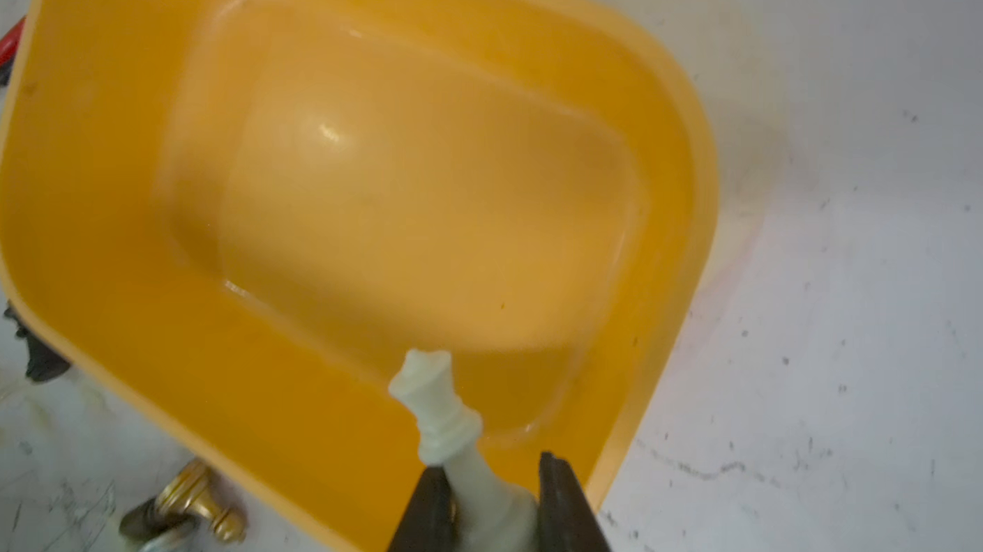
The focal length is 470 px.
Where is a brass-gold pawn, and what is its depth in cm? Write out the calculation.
Location: (190, 493)
Opposite edges: (174, 479), (237, 541)
Size in pixels = sqrt((237 - 174)^2 + (541 - 479)^2) = 88 px
True size: about 4.0 cm
Distance = focal length * true size / size in pixels = 470 * 4.0 / 88 = 21.4 cm
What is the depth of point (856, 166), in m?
0.16
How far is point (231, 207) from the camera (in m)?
0.22
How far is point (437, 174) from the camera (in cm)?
19.6
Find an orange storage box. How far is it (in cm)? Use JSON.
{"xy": [339, 150], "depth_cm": 20.8}
